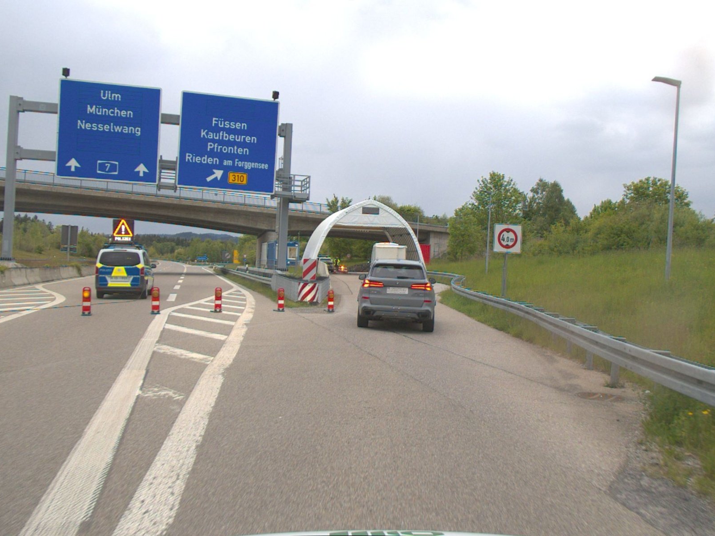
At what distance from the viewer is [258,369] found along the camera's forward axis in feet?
34.1

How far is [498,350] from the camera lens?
14870mm

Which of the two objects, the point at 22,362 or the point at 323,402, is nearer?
the point at 323,402

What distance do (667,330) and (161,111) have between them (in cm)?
3094

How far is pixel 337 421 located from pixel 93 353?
623 centimetres

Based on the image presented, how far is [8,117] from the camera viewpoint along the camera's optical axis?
38.5 m

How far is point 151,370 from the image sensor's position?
32.9 ft

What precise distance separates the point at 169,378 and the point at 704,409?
6.27m

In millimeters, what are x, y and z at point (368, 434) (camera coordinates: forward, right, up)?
(6600, 103, -1453)

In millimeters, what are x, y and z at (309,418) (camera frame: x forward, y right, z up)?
(7167, -475, -1429)

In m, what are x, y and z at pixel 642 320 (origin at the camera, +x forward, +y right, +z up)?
(17.89, 7.03, -1.22)

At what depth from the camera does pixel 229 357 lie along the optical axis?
11.7m

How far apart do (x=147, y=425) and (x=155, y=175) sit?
34.1m

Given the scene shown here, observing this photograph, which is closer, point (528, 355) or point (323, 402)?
point (323, 402)

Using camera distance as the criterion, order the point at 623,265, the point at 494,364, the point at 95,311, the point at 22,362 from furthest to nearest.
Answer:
1. the point at 623,265
2. the point at 95,311
3. the point at 494,364
4. the point at 22,362

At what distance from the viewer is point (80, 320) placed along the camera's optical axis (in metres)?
18.0

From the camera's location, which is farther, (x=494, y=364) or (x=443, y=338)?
(x=443, y=338)

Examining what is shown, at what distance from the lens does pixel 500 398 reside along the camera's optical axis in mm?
8668

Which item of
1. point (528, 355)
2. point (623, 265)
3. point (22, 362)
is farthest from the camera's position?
point (623, 265)

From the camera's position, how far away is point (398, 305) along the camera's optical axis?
17.4 meters

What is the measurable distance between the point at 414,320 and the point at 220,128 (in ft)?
83.5

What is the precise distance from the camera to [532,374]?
1153cm

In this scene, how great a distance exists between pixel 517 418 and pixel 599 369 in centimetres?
578
